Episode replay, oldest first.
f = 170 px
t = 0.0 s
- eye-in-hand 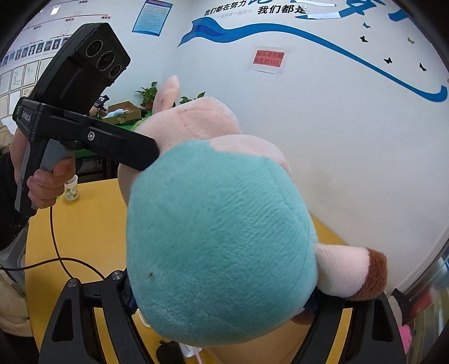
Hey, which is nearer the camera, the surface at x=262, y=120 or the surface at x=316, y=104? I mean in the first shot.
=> the surface at x=316, y=104
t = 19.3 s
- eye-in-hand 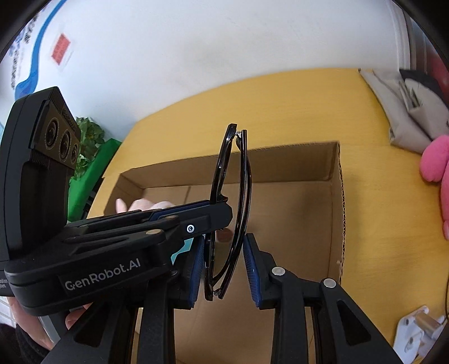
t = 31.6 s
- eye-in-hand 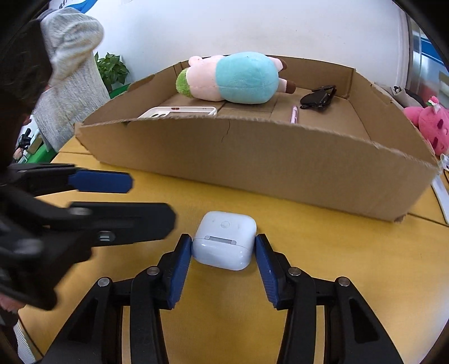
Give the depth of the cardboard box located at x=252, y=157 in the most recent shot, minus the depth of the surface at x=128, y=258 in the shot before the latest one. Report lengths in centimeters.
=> 5.5 centimeters
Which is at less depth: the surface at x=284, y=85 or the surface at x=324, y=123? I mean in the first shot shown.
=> the surface at x=324, y=123
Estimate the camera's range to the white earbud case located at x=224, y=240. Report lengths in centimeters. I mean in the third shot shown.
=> 10.7 centimeters
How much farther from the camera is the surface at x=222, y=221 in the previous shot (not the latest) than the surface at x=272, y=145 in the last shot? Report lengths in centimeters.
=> 2.3 centimeters
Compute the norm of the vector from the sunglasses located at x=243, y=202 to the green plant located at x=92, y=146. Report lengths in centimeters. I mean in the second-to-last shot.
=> 120.3 centimeters
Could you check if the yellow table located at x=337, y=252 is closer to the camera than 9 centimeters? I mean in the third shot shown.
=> no
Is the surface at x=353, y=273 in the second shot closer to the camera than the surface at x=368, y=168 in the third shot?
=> no
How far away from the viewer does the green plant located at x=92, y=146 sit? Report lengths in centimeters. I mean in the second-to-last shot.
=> 88.2 centimeters
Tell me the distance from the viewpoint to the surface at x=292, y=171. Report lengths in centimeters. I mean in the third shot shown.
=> 11.0 centimeters
